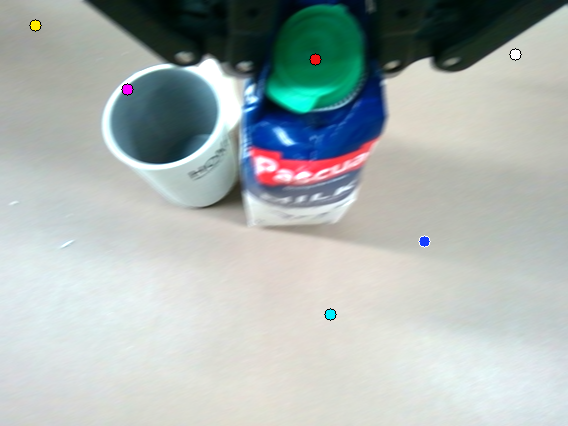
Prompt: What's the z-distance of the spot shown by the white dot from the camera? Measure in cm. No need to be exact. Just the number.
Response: 35

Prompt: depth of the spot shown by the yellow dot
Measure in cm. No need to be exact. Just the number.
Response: 38

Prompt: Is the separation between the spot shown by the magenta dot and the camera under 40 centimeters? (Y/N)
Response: Y.

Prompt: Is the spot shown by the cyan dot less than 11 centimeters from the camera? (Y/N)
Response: N.

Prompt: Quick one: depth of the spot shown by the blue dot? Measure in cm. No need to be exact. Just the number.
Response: 30

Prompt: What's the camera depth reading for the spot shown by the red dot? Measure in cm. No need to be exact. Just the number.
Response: 11

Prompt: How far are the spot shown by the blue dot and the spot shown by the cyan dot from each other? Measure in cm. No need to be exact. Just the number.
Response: 10

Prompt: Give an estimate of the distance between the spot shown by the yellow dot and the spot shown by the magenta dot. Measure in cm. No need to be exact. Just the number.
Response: 25

